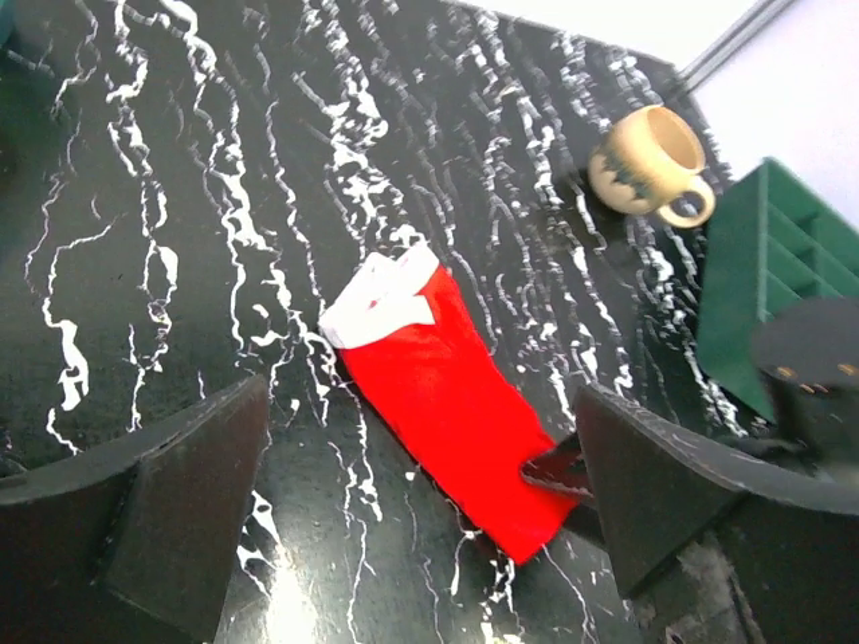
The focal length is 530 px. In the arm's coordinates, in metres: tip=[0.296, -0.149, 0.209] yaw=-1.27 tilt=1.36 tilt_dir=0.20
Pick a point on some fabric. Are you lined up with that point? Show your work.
Fabric: at (400, 329)
Going straight down, the gripper lands at: (277, 495)
Error right in the image ≈ 0.065 m
Error up in the image ≈ 0.116 m
Image right, in the arm's axes = (cos(yaw), sin(yaw)) = (cos(-1.27), sin(-1.27)) = (0.296, -0.955)
Image up, in the arm's axes = (-sin(yaw), cos(yaw)) = (0.955, 0.296)
Move = error right × image right + error up × image up = 0.065 × (0.296, -0.955) + 0.116 × (0.955, 0.296) = (0.130, -0.028) m
New position = tip + move = (0.296, -0.149) + (0.130, -0.028) = (0.426, -0.177) m
Length of the move = √(0.130² + (-0.028)²) = 0.133 m
Lined up (within 0.02 m)? 0.133 ≥ 0.02, so no
